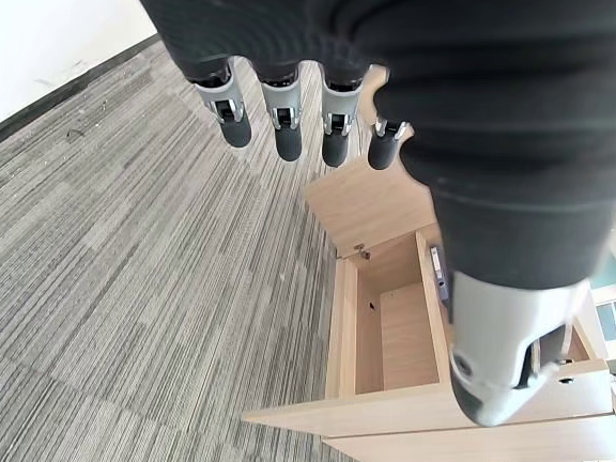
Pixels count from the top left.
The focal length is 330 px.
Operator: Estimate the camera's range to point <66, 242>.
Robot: It's 67.4cm away.
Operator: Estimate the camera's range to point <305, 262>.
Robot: It's 134.4cm away.
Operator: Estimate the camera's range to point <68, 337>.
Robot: It's 61.3cm away.
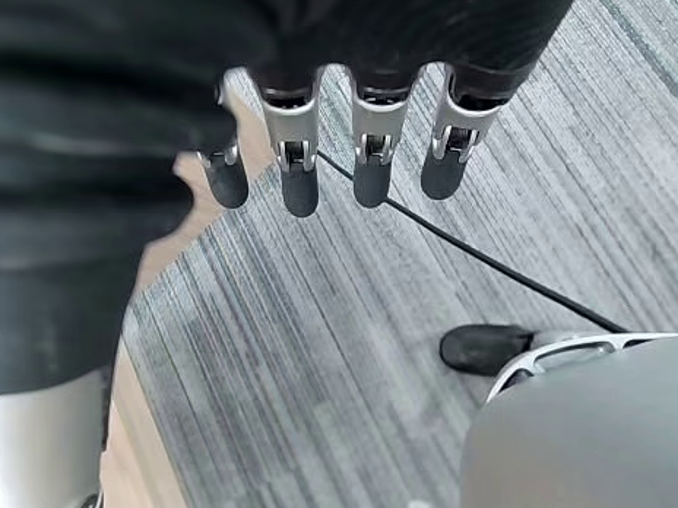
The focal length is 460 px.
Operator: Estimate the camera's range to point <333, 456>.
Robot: It's 58.6cm away.
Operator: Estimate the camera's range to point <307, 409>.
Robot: It's 60.6cm away.
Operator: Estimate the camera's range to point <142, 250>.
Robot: It's 6.9cm away.
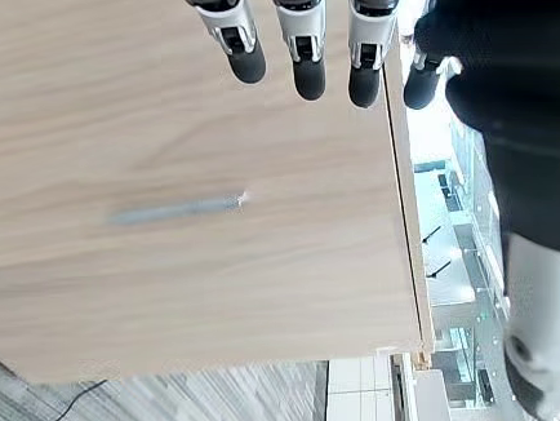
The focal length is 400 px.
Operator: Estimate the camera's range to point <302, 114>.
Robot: It's 39.9cm away.
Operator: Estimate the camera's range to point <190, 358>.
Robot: It's 72.6cm away.
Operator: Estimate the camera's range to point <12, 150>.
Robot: It's 47.1cm away.
